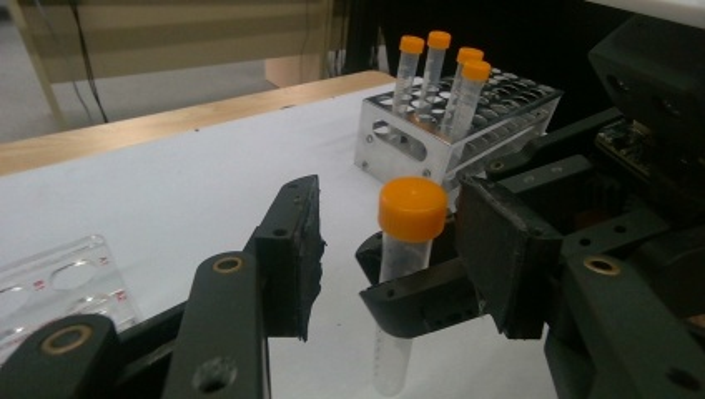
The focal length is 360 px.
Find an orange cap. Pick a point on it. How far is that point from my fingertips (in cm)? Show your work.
Where the fingertips would meet: pixel (384, 205), depth ~ 11.2 cm
Orange cap: pixel (413, 197), depth ~ 9.3 cm
Forward = object depth - fingertip depth = 9.3 - 11.2 = -1.9 cm
Right of the fingertips ~ 0.6 cm
Down from the fingertips ~ -0.3 cm
Straight-line distance = sqrt(forward**2 + right**2 + down**2) = sqrt((-1.9)**2 + 0.6**2 + (-0.3)**2) = 2.0 cm
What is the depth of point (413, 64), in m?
0.334
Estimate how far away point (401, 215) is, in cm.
9.0
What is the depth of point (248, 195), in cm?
32.5
